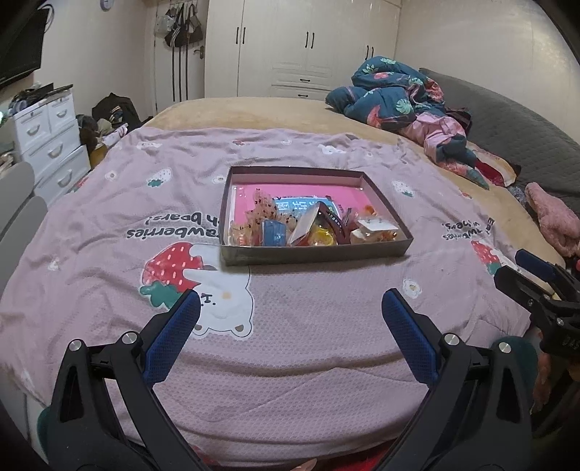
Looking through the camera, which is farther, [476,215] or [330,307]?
[476,215]

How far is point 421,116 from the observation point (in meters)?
0.942

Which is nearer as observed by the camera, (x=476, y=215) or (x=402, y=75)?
(x=476, y=215)

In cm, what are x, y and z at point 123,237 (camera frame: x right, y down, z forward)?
(-27.9, 1.0, 29.8)

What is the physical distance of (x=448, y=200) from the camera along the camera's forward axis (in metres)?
0.505

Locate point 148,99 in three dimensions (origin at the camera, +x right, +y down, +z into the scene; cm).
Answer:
(-205.4, -192.0, 235.1)

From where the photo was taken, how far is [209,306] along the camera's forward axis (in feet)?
0.783

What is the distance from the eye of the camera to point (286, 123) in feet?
2.971

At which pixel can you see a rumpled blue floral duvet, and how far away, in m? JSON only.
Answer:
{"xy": [399, 94], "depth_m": 0.999}

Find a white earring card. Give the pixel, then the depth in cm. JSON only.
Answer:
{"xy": [375, 225], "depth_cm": 34.0}

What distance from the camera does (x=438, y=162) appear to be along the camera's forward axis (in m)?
0.794

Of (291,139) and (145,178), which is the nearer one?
(145,178)

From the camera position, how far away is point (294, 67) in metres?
2.116

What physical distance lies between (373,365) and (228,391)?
0.157m

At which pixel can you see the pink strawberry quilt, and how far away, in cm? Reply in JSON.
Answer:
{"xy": [290, 326], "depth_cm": 23.5}

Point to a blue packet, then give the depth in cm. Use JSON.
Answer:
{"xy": [274, 232], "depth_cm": 30.4}

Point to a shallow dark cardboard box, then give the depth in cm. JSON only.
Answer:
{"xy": [312, 252], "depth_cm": 30.0}

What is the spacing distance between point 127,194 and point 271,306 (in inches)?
14.75

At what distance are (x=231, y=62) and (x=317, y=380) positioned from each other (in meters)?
2.793

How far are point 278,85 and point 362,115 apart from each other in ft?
5.297

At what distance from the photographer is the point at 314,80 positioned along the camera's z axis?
2260mm

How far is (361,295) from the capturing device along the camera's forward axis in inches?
10.95
